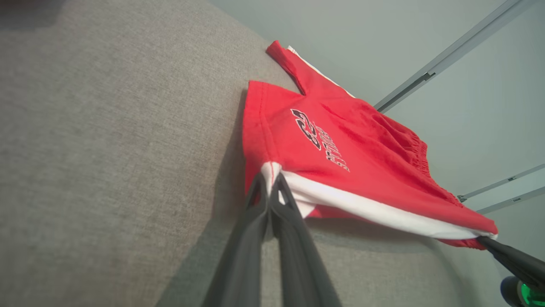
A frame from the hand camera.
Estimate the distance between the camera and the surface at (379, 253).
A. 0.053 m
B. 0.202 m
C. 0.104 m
B. 0.202 m
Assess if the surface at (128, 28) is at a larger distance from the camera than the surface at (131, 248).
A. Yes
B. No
A. Yes
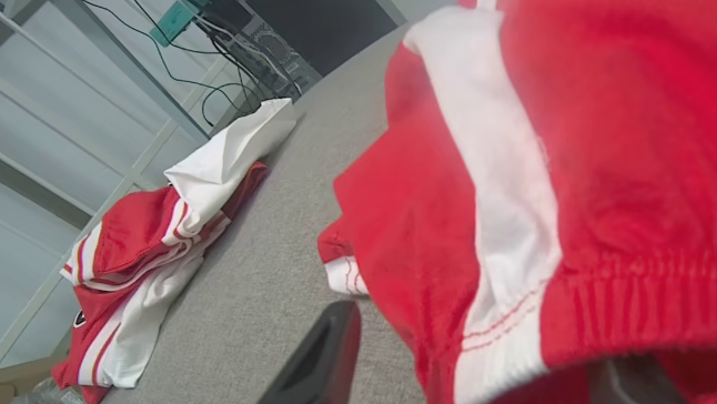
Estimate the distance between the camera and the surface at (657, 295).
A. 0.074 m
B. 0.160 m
A. 0.074 m
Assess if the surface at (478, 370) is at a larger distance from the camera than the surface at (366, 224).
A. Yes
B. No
B. No
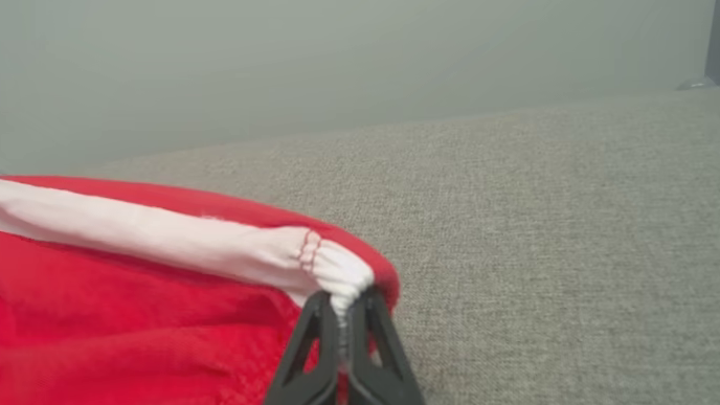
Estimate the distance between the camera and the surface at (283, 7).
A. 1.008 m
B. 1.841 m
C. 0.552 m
C. 0.552 m
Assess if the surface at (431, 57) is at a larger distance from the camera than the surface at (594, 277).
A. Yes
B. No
A. Yes
